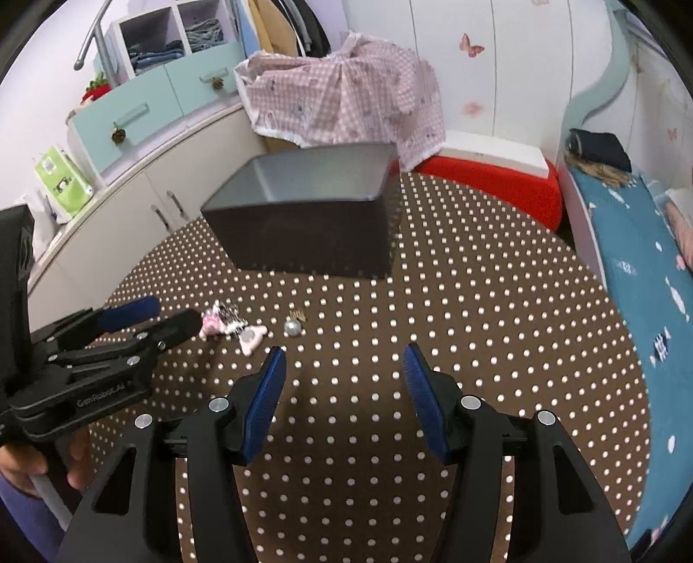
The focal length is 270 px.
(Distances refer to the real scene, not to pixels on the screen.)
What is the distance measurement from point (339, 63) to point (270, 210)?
719 mm

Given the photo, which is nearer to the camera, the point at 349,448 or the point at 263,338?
the point at 349,448

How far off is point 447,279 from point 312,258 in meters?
0.099

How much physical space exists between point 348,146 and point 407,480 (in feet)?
0.792

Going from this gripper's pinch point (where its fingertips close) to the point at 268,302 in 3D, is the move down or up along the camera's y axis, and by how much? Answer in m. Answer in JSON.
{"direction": "up", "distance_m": 0.026}

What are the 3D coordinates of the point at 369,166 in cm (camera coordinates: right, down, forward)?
(2.0, -8.5, 17.1)

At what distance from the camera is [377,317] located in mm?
173

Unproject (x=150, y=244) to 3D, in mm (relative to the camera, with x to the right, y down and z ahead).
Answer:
(-605, -143, 691)

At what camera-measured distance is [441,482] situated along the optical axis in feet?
0.334

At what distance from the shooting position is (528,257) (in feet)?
0.583

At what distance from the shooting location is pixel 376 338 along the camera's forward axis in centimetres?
16.4

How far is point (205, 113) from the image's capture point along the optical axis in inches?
30.40

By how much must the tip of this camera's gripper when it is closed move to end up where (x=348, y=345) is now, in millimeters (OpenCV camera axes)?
(3, -1, 36)

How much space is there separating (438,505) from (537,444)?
0.078 m

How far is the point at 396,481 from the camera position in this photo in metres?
0.108

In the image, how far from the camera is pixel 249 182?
0.645 feet

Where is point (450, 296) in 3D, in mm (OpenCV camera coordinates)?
(75, 5, 172)

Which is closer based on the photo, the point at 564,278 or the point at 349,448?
the point at 349,448

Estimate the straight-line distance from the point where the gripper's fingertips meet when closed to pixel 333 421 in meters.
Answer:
0.038

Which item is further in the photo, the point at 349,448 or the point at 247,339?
the point at 247,339

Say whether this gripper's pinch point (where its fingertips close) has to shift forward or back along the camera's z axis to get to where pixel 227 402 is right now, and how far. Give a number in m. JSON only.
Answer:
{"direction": "back", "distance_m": 0.055}

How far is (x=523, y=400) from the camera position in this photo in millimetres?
117

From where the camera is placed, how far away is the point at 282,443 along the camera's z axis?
13.1 centimetres

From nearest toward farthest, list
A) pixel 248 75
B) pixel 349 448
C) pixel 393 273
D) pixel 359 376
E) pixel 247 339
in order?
pixel 349 448 < pixel 359 376 < pixel 247 339 < pixel 393 273 < pixel 248 75

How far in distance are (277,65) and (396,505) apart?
4.000 ft

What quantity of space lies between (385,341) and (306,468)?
0.089 metres

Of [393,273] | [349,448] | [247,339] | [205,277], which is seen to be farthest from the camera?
[205,277]
